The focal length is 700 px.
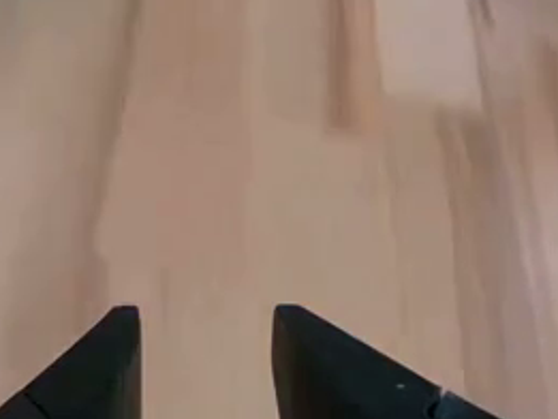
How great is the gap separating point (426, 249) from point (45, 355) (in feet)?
0.413

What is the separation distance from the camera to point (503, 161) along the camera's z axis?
268mm

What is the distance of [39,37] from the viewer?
222 mm

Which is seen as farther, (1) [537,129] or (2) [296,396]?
(1) [537,129]

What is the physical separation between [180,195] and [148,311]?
0.040 metres

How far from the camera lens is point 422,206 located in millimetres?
243

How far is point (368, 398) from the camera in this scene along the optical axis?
0.077 m

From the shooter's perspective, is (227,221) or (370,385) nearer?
(370,385)

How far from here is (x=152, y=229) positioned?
20.1 cm

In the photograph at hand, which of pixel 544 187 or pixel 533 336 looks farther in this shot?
pixel 544 187

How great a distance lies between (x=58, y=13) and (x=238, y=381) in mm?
138

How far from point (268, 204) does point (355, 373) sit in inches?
5.47

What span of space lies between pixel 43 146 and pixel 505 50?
0.196 metres

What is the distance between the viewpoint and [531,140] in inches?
11.02

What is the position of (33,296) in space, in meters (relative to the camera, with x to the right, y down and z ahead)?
(-0.066, 0.023, 0.177)

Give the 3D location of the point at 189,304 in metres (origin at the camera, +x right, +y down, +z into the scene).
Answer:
(-0.026, 0.027, 0.193)

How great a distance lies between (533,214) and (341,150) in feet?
0.236

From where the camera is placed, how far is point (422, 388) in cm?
8.1

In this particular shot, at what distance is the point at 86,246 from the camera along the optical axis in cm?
19.0

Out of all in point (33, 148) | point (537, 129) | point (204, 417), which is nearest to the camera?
point (204, 417)

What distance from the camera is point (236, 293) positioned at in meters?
0.201

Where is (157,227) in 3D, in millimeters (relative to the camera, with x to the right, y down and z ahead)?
(-36, 5, 202)

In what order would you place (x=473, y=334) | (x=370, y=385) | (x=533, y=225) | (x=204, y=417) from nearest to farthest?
(x=370, y=385)
(x=204, y=417)
(x=473, y=334)
(x=533, y=225)
